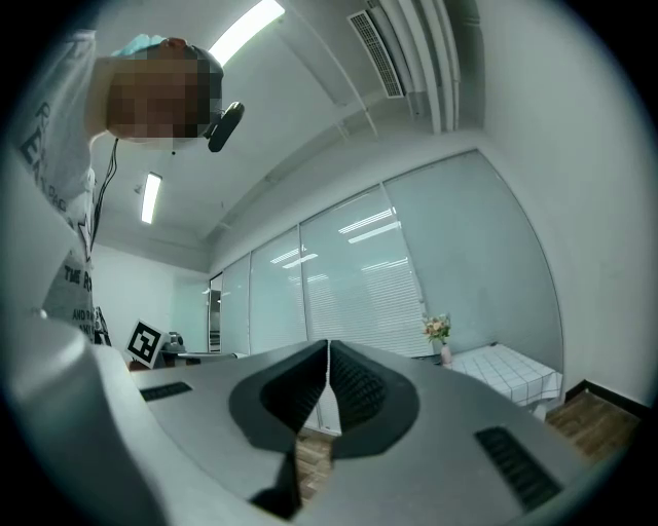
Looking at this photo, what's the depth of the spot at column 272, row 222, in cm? approximately 226 cm
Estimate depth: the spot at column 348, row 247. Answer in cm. approximately 150 cm
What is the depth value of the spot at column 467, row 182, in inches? approximately 40 in
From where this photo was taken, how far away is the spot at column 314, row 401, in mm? approximately 84 mm
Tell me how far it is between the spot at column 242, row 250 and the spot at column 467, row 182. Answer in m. approximately 3.26 m
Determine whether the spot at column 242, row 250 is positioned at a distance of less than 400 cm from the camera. yes
